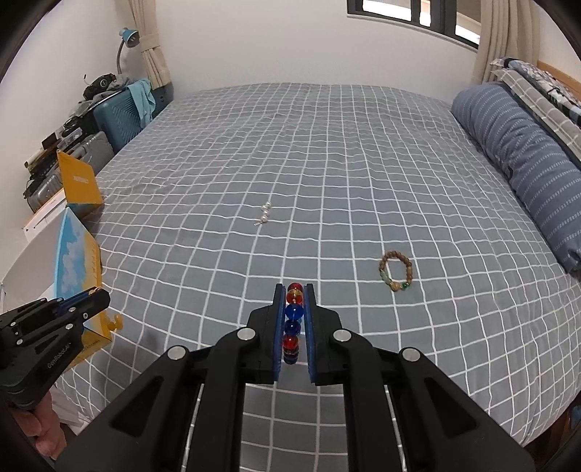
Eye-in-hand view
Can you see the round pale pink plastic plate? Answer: no
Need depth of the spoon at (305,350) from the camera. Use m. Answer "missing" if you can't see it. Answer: missing
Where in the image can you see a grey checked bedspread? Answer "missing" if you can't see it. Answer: (326,163)
